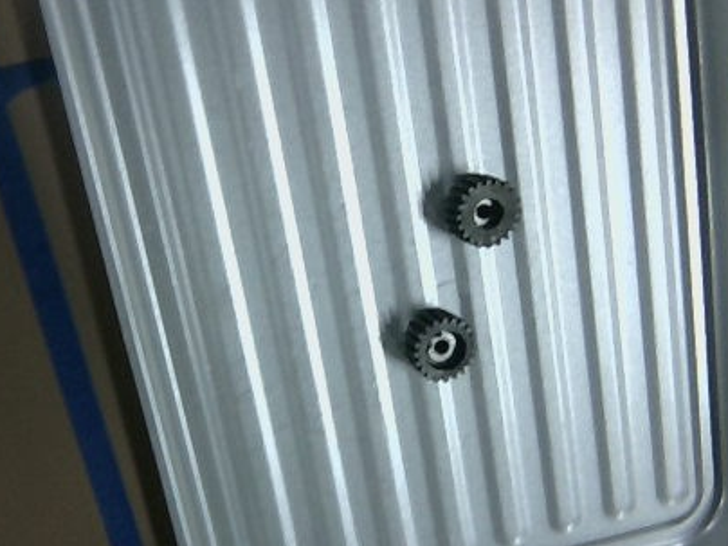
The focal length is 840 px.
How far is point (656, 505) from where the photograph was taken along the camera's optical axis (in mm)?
308

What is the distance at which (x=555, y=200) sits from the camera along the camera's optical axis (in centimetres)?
27.4

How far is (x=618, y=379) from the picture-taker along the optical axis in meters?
0.293

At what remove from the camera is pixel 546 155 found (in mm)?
270

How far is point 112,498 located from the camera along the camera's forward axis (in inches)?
10.60

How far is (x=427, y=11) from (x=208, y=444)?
5.94 inches

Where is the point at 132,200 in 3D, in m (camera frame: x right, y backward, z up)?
(-0.068, -0.245, 0.021)

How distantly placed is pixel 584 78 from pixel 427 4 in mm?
55

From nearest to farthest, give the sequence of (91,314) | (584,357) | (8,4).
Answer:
(8,4) < (91,314) < (584,357)

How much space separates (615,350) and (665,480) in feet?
0.184

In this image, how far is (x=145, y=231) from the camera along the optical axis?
0.248m

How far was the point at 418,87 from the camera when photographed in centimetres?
25.7

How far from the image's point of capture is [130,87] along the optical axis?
23.8 centimetres

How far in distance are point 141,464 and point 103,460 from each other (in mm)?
12

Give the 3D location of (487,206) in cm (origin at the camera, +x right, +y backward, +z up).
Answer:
(3.9, -26.9, 2.1)

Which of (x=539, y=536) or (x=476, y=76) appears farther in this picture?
(x=539, y=536)

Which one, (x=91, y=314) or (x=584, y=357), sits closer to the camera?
(x=91, y=314)

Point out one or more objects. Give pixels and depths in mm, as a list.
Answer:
- tray [215, 303]: 260 mm
